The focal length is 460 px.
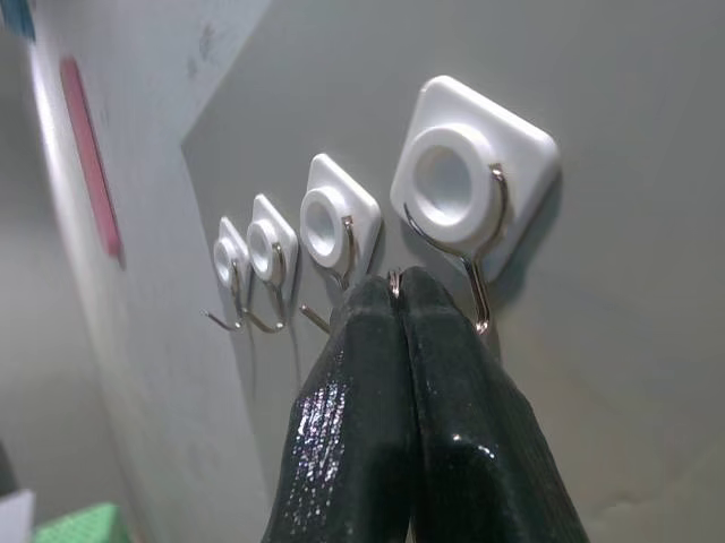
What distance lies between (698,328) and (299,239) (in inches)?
6.02

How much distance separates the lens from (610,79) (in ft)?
0.278

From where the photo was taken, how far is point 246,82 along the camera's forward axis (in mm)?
215

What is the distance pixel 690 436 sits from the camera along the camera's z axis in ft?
0.282

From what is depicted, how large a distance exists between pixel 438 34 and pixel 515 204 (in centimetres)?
4.8

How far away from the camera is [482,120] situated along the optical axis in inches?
4.21

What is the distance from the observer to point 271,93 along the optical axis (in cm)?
19.7

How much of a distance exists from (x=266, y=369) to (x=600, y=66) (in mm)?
241

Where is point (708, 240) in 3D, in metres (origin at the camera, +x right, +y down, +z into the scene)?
(0.057, -0.004, 0.078)

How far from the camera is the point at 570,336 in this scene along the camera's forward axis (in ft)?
0.335

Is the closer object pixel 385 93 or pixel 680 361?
pixel 680 361

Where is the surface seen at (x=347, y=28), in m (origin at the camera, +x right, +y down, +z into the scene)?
(-0.006, -0.073, 0.144)

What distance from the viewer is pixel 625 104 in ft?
0.274

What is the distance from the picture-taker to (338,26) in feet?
0.486

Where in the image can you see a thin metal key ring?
(393, 279)

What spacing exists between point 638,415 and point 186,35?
0.945 ft

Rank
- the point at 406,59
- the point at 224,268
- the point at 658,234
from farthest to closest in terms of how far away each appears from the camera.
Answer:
the point at 224,268 → the point at 406,59 → the point at 658,234

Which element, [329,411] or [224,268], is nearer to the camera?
[329,411]
